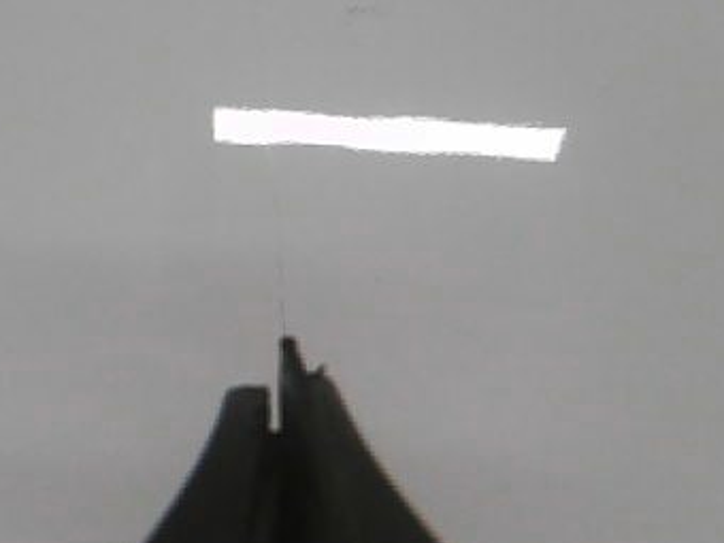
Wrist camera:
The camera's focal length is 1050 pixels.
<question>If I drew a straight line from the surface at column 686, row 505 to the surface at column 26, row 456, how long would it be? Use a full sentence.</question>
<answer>The actual distance between the surface at column 686, row 505 and the surface at column 26, row 456 is close to 19.8 cm.</answer>
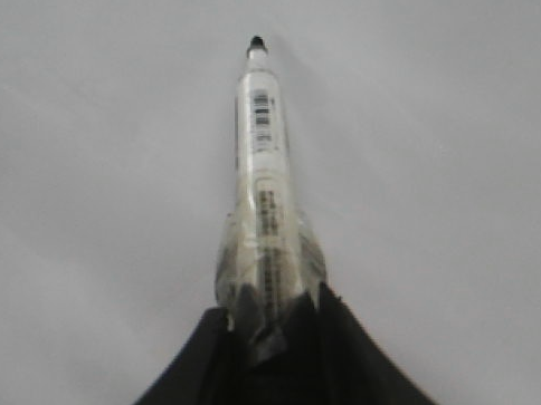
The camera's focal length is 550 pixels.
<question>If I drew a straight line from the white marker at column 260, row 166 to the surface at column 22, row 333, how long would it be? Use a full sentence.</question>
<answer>The actual distance between the white marker at column 260, row 166 and the surface at column 22, row 333 is close to 20.5 cm.</answer>
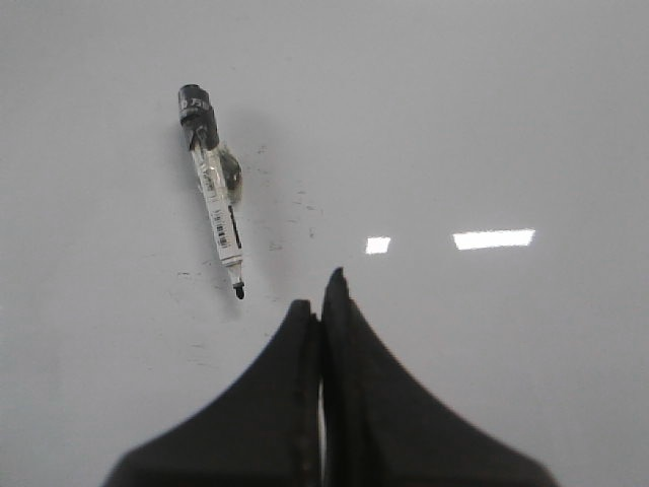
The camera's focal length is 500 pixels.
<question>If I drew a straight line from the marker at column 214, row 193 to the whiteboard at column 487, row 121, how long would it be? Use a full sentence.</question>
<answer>The actual distance between the marker at column 214, row 193 and the whiteboard at column 487, row 121 is close to 18.8 cm.</answer>
